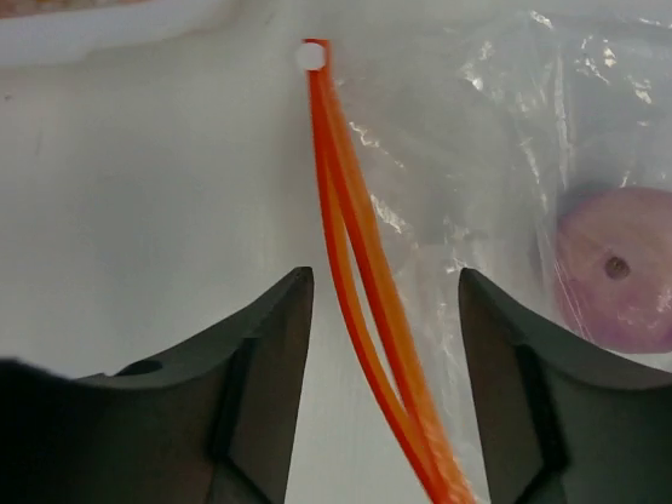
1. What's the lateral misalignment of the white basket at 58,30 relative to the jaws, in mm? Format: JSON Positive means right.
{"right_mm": -115}
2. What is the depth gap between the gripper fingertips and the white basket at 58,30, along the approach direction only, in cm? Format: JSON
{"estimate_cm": 7.6}
